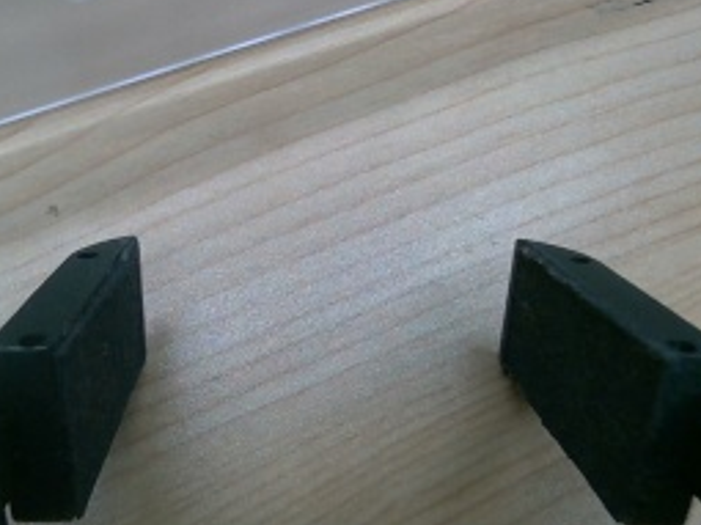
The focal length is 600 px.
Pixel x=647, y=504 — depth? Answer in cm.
9.6 centimeters
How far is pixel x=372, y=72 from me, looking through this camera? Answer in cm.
21.4 centimeters
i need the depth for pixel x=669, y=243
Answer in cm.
20.2 centimeters
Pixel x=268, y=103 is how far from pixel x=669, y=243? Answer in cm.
13.6 centimeters
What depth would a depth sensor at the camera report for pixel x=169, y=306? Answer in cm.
16.5 centimeters
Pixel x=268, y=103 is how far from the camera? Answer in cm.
20.3 centimeters
